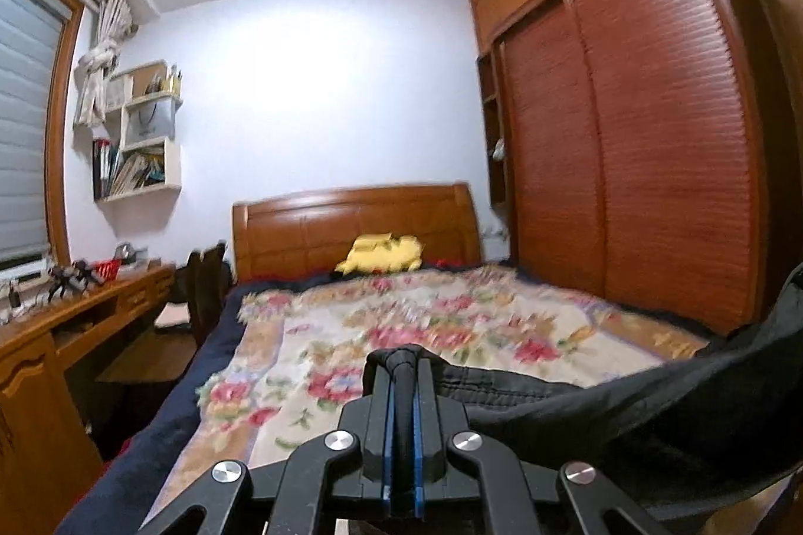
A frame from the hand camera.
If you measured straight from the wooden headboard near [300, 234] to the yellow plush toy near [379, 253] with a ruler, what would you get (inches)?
17.8 inches
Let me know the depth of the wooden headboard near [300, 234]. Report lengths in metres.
1.908 metres
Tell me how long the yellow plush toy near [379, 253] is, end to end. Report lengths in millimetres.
368 millimetres
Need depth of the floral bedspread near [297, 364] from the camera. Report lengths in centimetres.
94.7 centimetres
